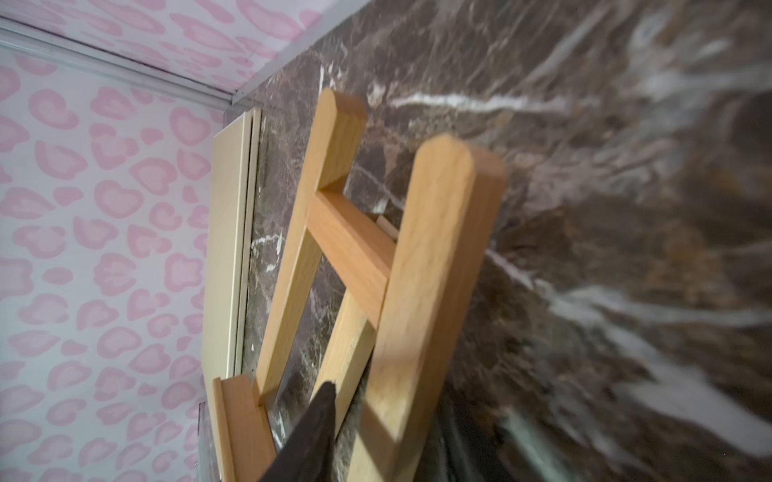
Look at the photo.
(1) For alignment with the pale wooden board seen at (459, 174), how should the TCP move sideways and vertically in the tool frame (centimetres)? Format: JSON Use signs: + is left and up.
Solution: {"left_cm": -1.6, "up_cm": 7.4}
